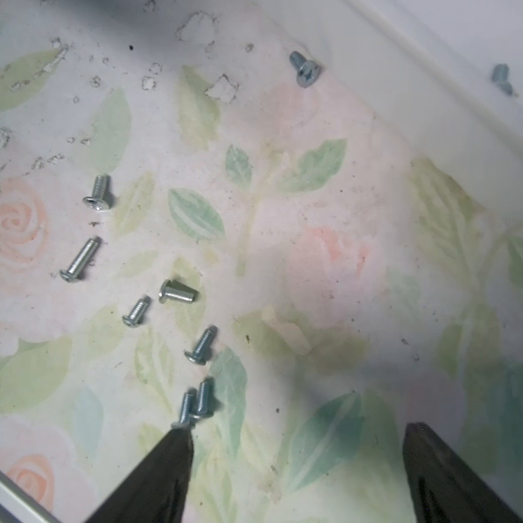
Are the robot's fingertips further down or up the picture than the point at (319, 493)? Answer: Up.
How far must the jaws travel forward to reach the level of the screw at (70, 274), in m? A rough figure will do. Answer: ~0.08m.
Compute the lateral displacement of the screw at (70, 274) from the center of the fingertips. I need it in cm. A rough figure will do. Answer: 12cm to the left.
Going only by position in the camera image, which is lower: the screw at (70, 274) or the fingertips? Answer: The fingertips.
